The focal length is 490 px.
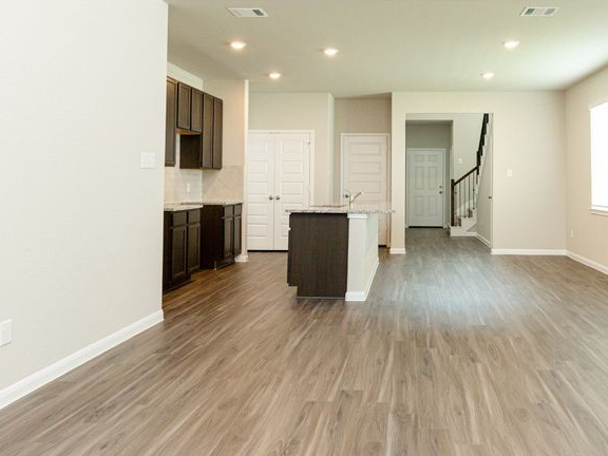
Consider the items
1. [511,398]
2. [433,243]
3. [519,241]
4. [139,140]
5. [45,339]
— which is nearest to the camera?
[511,398]

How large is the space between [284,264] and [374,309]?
311 centimetres

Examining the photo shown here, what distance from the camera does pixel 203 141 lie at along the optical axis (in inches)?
275

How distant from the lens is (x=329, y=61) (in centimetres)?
628

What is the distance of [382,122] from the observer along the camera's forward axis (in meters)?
9.01

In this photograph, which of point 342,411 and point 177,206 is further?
point 177,206

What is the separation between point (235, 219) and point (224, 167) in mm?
818

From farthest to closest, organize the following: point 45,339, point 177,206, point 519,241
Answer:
point 519,241 → point 177,206 → point 45,339

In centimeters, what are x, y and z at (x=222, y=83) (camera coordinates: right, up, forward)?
(-115, 216, 771)

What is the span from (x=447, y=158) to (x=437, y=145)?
1.57 ft

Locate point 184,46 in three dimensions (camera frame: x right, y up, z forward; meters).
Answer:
(-1.31, 2.07, 5.96)

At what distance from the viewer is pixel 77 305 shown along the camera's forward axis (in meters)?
3.22

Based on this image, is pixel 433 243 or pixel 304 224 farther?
pixel 433 243

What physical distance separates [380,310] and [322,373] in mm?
1621

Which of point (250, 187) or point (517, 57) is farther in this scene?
point (250, 187)

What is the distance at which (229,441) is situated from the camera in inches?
82.8

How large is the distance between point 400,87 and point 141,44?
4766 mm

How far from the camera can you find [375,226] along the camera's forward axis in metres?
6.26

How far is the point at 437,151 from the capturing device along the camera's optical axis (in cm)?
1327

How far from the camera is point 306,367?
2.98 metres

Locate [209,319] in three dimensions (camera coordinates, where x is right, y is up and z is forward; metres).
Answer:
(-0.75, -0.76, 4.27)

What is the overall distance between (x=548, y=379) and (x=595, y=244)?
457 cm

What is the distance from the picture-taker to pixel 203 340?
3.65 meters
